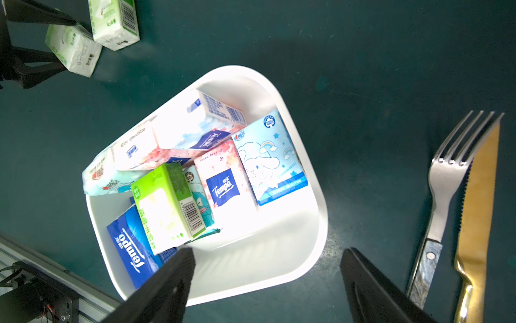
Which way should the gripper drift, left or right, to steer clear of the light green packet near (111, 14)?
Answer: right
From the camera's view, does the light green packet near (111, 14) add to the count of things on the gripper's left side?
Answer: yes
